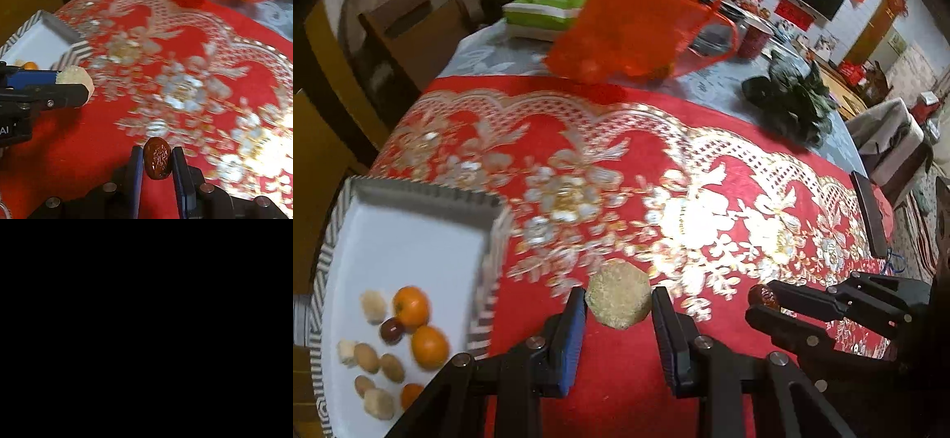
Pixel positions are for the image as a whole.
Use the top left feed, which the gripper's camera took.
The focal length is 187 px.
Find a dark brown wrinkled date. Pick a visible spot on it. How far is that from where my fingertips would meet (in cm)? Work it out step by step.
Where the fingertips would meet: pixel (156, 154), depth ≈ 12.9 cm
Dark brown wrinkled date: pixel (157, 162), depth ≈ 11.2 cm
Ahead = object depth - fingertip depth = 11.2 - 12.9 = -1.7 cm
Right of the fingertips ≈ 0.1 cm
Down from the fingertips ≈ 0.1 cm
Straight-line distance = √(ahead² + right² + down²) = √((-1.7)² + 0.1² + 0.1²) = 1.7 cm
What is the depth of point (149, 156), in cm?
11.4
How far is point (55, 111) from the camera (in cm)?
22.6
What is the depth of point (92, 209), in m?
0.063
